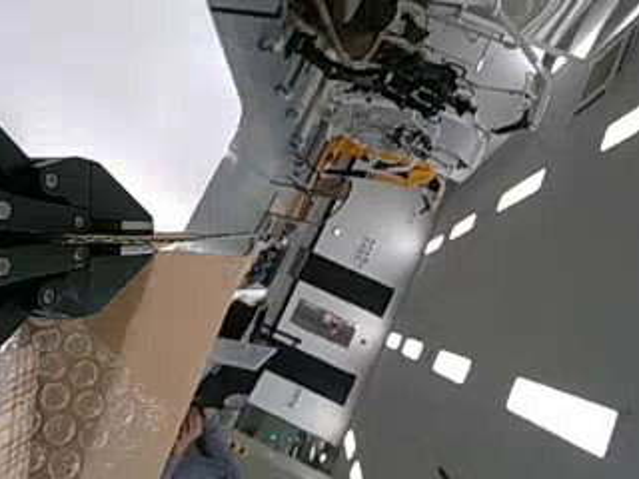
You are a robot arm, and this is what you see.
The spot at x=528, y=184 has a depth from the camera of 5.444 metres.
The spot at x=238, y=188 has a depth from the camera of 3.450 metres.
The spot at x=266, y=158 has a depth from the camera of 3.776 metres.
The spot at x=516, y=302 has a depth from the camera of 4.318 metres.
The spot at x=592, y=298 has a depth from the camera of 3.067 metres.
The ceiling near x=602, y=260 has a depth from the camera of 3.154 metres.
